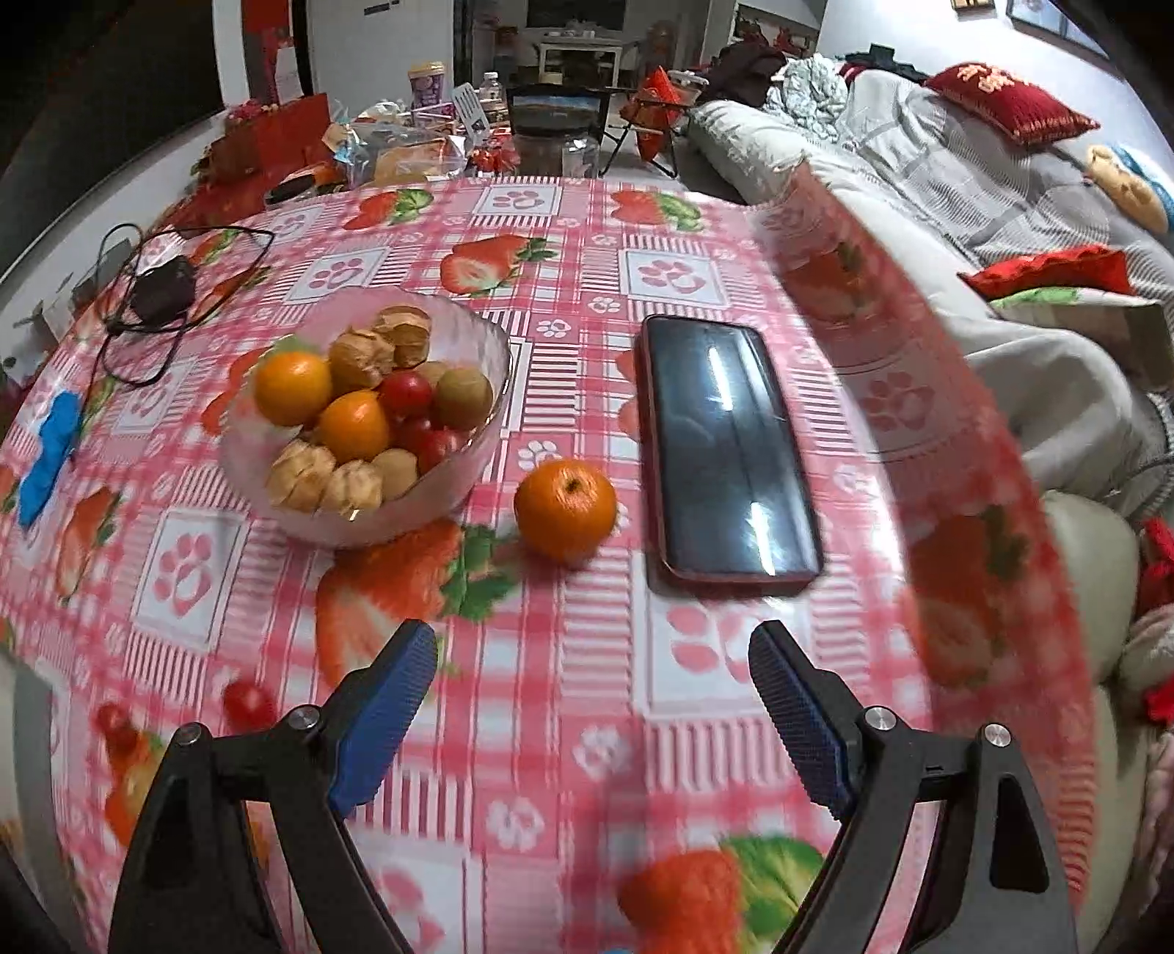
1. Is it a mistake to try to cover the orange @ (564, 508) with a cloth cut exactly to the outline of the phone?
No.
2. Held up at the same distance, which would hide a larger area of the wall behind it, the orange @ (564, 508) or the phone?
The phone.
